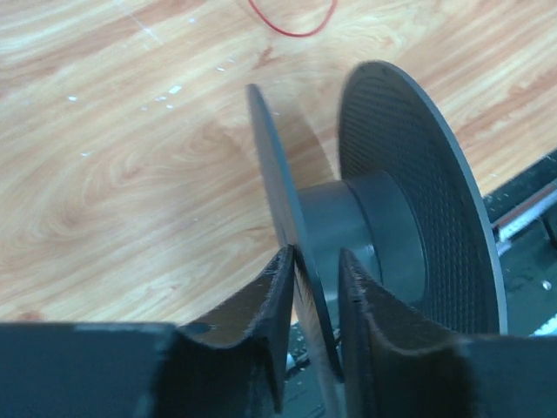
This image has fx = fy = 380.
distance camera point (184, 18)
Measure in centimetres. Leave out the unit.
29.3
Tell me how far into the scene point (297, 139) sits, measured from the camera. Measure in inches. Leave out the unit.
12.3
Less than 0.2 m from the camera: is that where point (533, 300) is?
No
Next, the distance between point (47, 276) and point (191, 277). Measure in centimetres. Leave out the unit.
10.0
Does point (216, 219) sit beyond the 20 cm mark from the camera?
Yes
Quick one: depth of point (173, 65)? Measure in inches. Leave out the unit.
11.6
